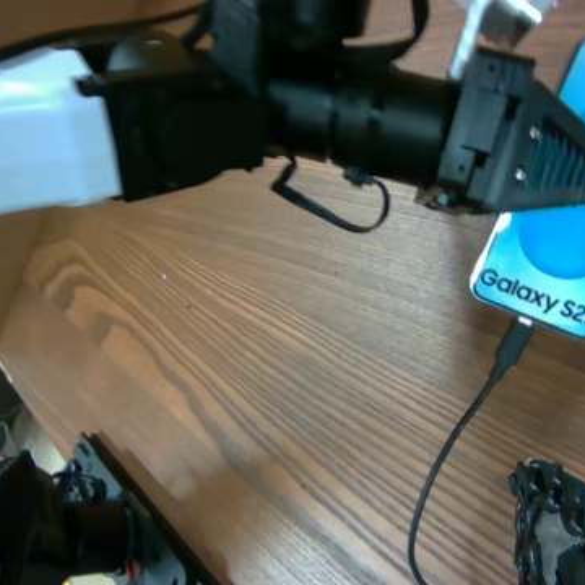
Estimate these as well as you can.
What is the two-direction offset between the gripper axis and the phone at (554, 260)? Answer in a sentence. It's 14.4 cm to the right and 2.8 cm down in the gripper's frame.
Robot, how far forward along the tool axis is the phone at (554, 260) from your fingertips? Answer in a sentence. Along the gripper's pointing direction, the phone at (554, 260) lies ahead of the fingertips by 18.6 cm.
